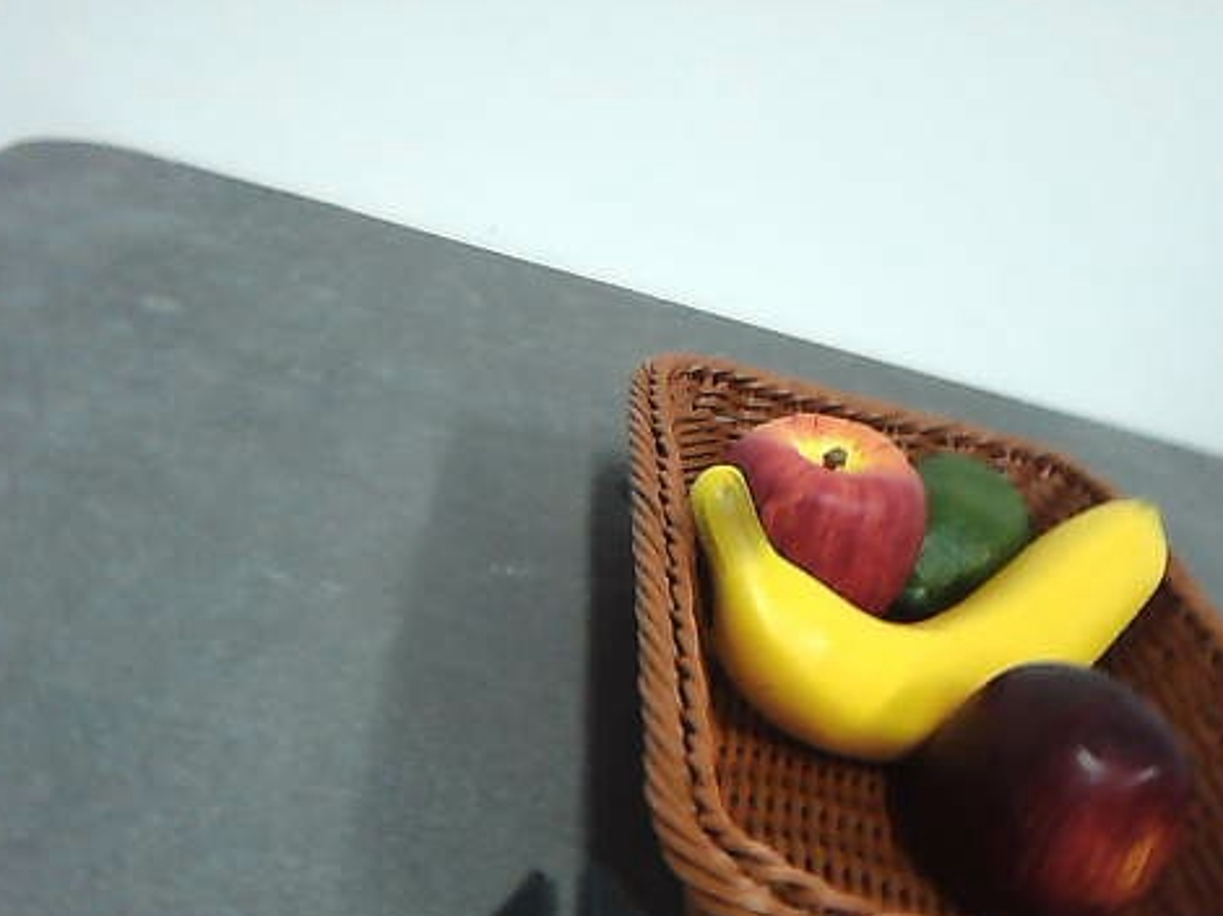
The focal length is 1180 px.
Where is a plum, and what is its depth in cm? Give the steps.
Location: (1052, 789)
Endpoints: (945, 896), (1156, 711)
Size in the image = sqrt((1156 - 945)^2 + (896 - 711)^2) = 281 px
Real size: about 6.9 cm
Depth = focal length * real size / size in the image = 1180 * 6.9 / 281 = 29.0 cm
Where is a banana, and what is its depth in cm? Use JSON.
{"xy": [891, 646], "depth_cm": 32.4}
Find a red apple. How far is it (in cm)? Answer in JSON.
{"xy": [833, 500], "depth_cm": 34.5}
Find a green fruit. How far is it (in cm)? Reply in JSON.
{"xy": [971, 526], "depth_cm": 39.7}
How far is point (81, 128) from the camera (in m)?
0.667
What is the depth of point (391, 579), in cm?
38.2
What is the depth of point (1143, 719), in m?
0.287
